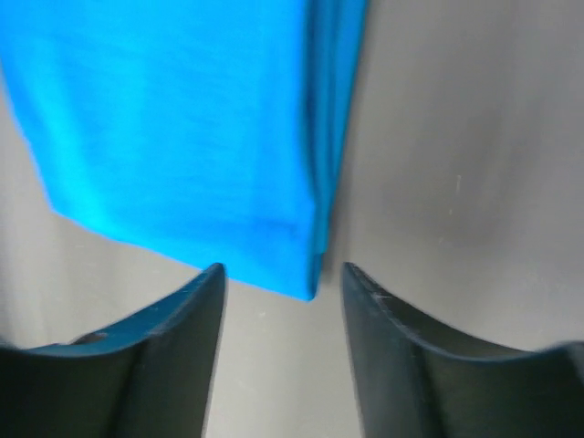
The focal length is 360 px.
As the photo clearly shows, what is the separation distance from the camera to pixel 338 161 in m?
0.177

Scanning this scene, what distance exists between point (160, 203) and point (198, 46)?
0.287 ft

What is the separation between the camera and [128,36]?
19.0 cm

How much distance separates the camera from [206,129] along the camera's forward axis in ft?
0.599

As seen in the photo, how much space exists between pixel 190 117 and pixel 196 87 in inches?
0.61

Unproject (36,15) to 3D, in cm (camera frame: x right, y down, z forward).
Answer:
(-15.5, -12.5, 21.4)

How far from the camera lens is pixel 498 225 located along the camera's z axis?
0.153m

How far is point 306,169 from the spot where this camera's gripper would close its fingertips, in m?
0.050

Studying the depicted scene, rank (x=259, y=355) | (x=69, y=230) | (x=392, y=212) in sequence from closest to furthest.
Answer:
(x=392, y=212) < (x=259, y=355) < (x=69, y=230)

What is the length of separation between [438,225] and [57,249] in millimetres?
355

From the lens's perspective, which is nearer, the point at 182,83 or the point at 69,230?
the point at 182,83

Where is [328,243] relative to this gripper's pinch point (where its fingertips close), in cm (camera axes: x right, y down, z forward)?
(2.4, -0.9, 4.8)

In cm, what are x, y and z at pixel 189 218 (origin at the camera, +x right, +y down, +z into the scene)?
(-5.8, -0.2, 20.1)

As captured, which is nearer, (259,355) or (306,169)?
(306,169)

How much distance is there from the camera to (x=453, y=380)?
0.052 meters

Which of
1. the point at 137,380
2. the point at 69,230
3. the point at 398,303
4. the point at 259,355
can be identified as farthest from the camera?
the point at 69,230

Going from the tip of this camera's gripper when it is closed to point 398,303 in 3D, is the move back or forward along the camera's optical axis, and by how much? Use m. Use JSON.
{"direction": "back", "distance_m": 0.048}

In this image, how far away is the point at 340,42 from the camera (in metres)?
0.156

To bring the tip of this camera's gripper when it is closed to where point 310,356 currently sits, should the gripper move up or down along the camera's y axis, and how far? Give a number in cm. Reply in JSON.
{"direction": "down", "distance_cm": 6.5}

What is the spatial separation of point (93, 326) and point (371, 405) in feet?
1.127

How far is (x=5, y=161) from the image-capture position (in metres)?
0.352

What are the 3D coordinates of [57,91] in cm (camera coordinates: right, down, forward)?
(-14.5, -8.1, 22.0)

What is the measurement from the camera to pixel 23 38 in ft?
0.728

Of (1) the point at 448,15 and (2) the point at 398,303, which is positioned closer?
(2) the point at 398,303

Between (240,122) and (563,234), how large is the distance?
148 mm

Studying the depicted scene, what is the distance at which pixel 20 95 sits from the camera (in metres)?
0.238

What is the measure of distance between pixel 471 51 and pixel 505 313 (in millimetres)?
114
